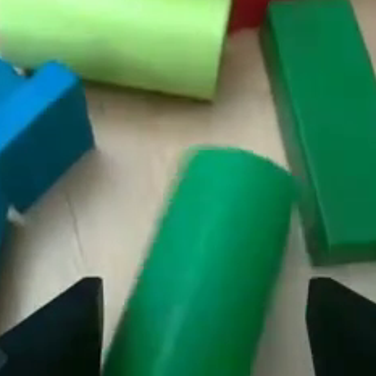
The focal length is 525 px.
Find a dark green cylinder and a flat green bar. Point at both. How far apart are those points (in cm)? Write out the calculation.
Dark green cylinder: at (197, 301), depth ≈ 10.2 cm
Flat green bar: at (339, 129), depth ≈ 13.0 cm
Gap in the image plane ≈ 5.4 cm
Depth gap = 13.0 - 10.2 = 2.8 cm
Total distance = √(gap in the image plane² + depth gap²) = √(5.4² + 2.8²) = 6.1 cm
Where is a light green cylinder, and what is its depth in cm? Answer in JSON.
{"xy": [113, 28], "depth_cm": 13.0}
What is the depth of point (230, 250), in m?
0.106
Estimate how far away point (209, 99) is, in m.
0.151
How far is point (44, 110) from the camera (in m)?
0.118
